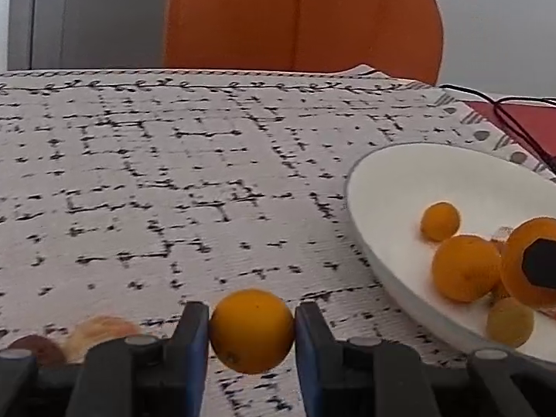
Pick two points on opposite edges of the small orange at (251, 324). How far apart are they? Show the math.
Real size ≈ 2.1 cm
Endpoints: (251, 289), (251, 374)
Size in the image = 374 − 289 = 85 px
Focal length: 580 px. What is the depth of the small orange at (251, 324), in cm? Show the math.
Distance = focal length × real size ÷ size in the image = 580 × 2.1 ÷ 85 = 14.3 cm
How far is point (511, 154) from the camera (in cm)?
48.4
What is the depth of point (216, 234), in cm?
31.6
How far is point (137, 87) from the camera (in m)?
0.465
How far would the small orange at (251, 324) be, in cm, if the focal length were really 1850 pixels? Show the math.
Distance = focal length × real size ÷ size in the image = 1850 × 2.1 ÷ 85 = 45.7 cm
